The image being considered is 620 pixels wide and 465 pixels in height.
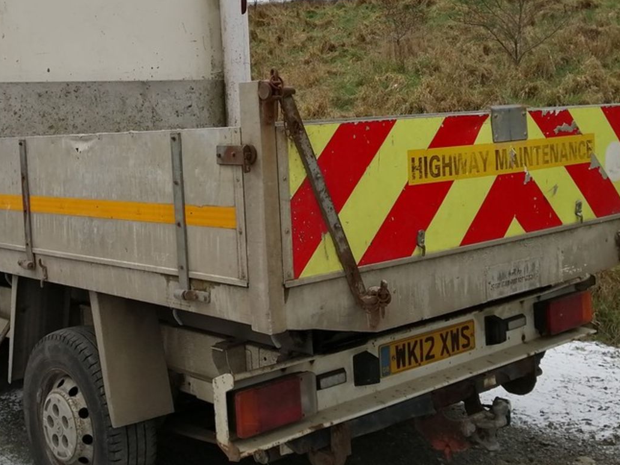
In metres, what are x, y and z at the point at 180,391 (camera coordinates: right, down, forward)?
(-0.54, 0.65, 3.62)

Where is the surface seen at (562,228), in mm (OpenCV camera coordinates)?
(1028, -23, 3735)

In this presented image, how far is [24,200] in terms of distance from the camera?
3.60 metres

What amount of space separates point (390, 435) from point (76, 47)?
2886mm

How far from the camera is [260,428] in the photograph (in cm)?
297

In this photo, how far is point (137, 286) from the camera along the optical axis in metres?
3.14

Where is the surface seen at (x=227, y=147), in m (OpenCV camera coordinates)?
(-0.26, -0.26, 2.69)

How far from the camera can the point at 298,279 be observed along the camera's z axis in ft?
8.99

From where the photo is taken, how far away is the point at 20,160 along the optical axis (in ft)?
11.7

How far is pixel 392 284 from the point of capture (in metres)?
3.05

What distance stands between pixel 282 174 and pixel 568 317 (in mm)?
1972

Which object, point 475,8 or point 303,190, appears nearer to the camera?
point 303,190

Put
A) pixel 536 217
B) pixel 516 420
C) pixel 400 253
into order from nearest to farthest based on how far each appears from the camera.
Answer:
pixel 400 253 → pixel 536 217 → pixel 516 420

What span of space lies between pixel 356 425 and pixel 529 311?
112 centimetres

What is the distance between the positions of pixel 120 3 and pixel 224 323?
287 cm

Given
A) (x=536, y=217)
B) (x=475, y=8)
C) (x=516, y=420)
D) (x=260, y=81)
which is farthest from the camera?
(x=475, y=8)

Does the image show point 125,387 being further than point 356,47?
No

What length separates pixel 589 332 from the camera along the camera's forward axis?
4.30 metres

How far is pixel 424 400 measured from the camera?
139 inches

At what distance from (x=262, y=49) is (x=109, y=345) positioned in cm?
1451

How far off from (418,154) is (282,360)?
2.83 ft

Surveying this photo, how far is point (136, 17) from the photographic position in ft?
17.7
